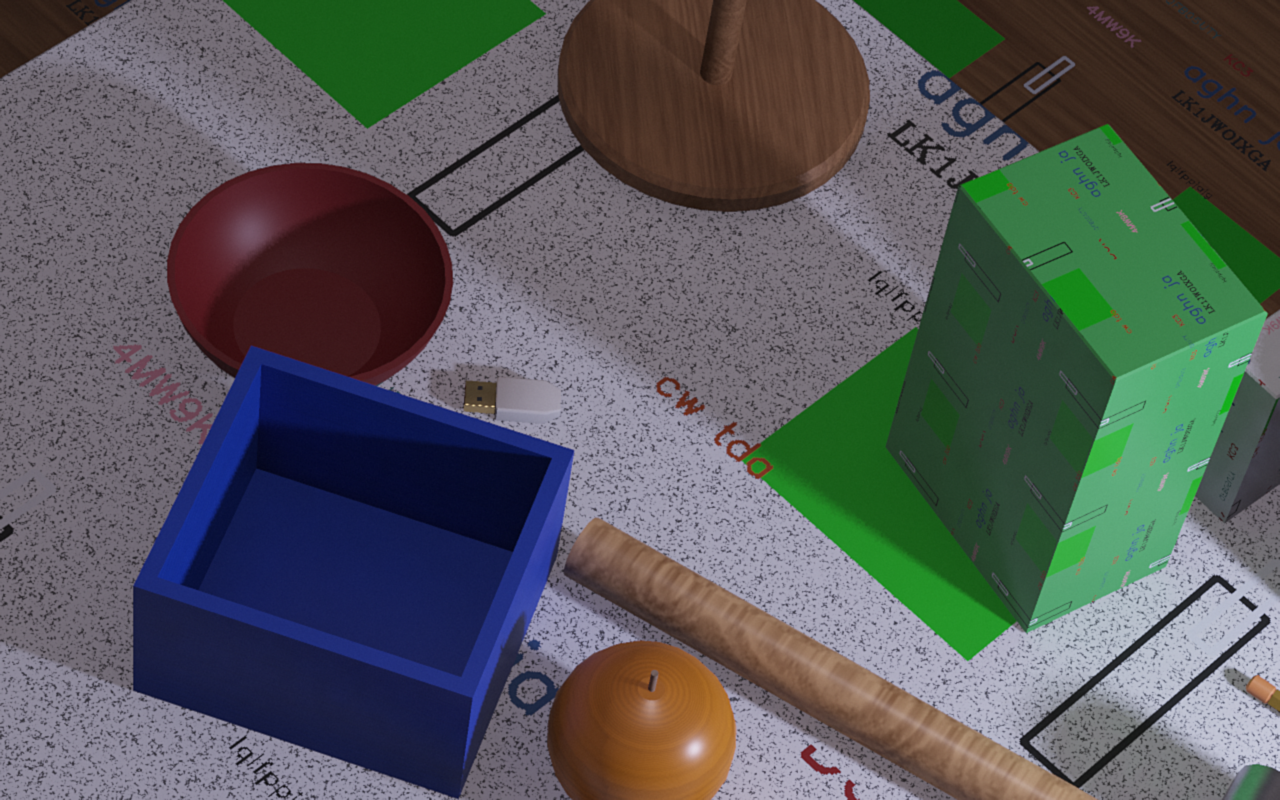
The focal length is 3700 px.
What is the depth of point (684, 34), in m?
1.52
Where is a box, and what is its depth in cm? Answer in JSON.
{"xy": [1070, 375], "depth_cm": 127.9}
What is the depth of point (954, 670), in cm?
136.7
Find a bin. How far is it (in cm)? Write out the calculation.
Position in the image: (352, 561)
Edges: (171, 509), (527, 628)
Size in the image = √((527 − 171)² + (628 − 509)²) = 375 px
Real size ≈ 13.6 cm
Distance = focal length × real size / size in the image = 3700 × 13.6 / 375 = 134.2 cm
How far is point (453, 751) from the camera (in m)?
1.29
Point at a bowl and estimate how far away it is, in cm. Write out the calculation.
Position in the image: (310, 271)
Edges: (167, 265), (452, 279)
Size in the image = √((452 − 167)² + (279 − 265)²) = 285 px
Real size ≈ 10.8 cm
Distance = focal length × real size / size in the image = 3700 × 10.8 / 285 = 140.2 cm
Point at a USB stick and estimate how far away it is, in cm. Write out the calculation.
Position in the image: (514, 399)
Edges: (464, 395), (560, 403)
Size in the image = √((560 − 464)² + (403 − 395)²) = 96 px
Real size ≈ 3.7 cm
Distance = focal length × real size / size in the image = 3700 × 3.7 / 96 = 142.6 cm
